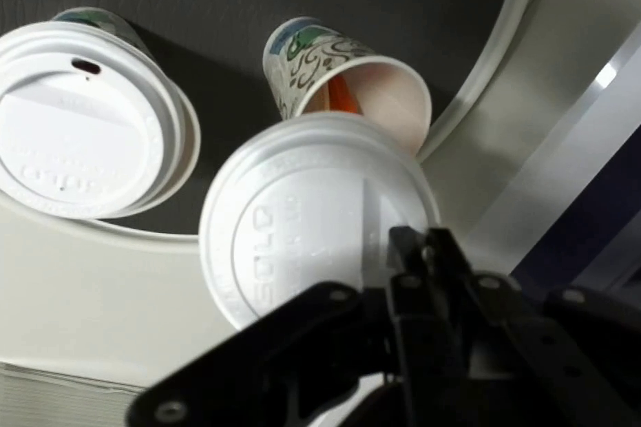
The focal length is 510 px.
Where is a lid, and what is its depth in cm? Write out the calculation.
Location: (74, 122)
Opposite edges: (44, 211), (100, 30)
Span in the image = sqrt((100 - 44)^2 + (211 - 30)^2) = 189 px
Actual span ≈ 8.4 cm
Depth = focal length * actual span / span in the image = 510 * 8.4 / 189 = 22.7 cm
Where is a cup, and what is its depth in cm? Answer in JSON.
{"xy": [310, 54], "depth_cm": 29.5}
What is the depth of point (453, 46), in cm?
41.5
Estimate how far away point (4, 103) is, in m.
0.207
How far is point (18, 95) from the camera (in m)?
0.207
